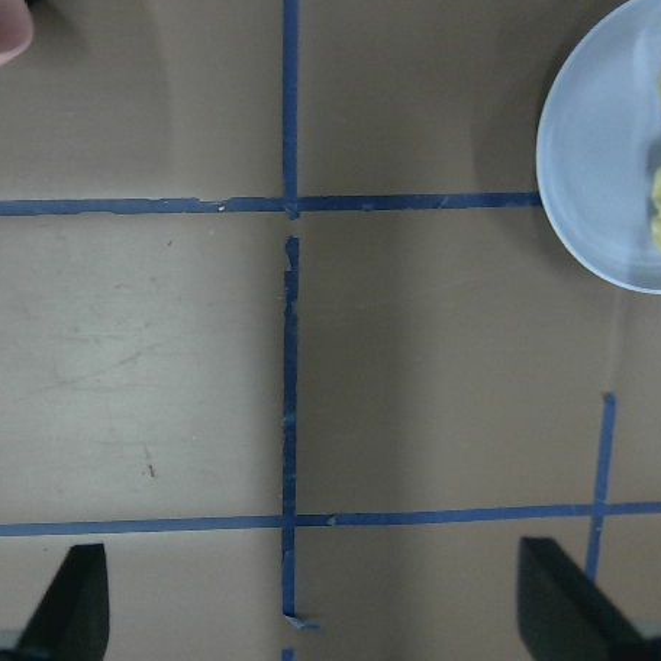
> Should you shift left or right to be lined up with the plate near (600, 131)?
Right.
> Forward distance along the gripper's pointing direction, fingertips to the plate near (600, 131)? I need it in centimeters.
32.6 cm.
